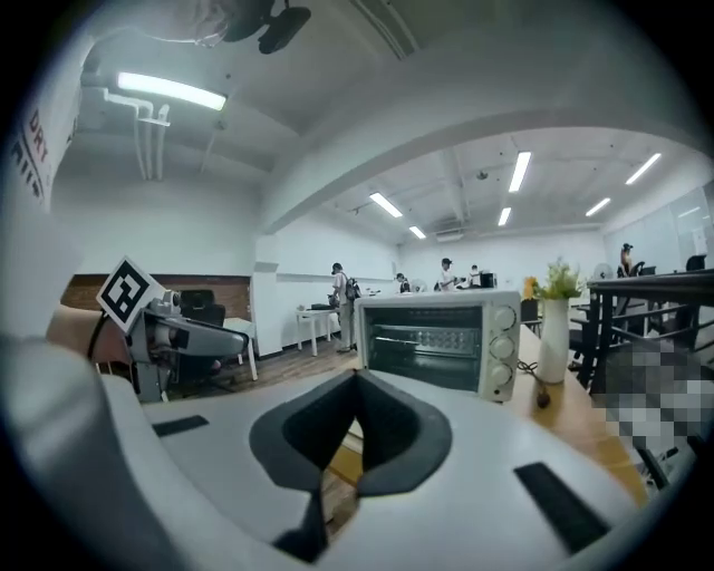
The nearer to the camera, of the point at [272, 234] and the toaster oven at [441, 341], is the toaster oven at [441, 341].
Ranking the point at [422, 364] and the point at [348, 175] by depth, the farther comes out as the point at [348, 175].
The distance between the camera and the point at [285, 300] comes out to 3.0 m.
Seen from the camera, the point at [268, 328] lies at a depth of 2.7 m.
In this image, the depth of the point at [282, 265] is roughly 2.9 m.
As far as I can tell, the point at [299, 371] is 2.1 m from the camera.
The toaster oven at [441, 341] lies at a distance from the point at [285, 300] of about 3.1 m.
